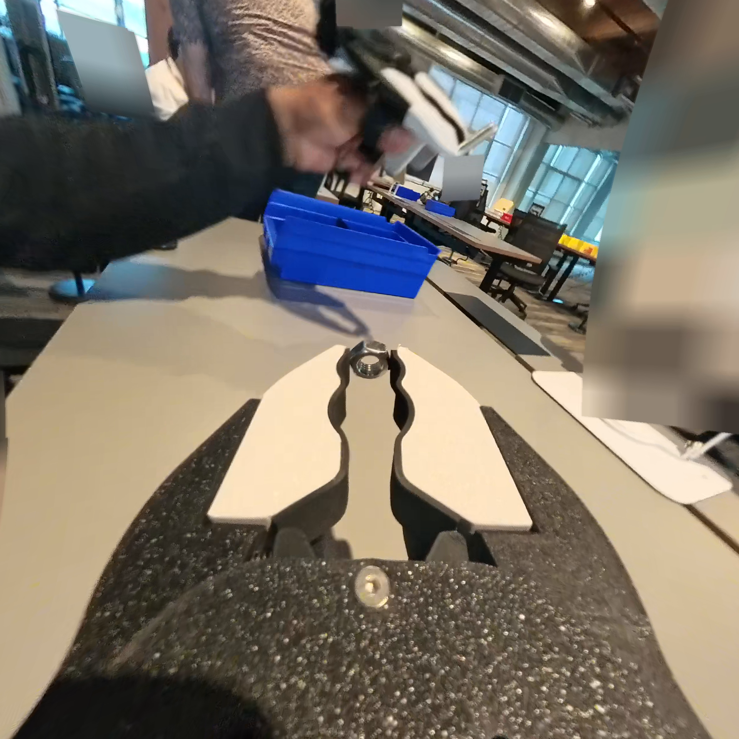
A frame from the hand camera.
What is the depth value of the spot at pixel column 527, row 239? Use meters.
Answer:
3.472 m
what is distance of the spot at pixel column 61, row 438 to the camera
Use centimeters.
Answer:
20.4 cm
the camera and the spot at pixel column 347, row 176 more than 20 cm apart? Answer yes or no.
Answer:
Yes
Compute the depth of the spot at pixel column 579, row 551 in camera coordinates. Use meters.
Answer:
0.057 m
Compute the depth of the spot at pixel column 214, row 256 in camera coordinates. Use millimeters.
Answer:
513 mm
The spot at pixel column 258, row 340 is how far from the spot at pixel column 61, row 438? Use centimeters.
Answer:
18.8 cm
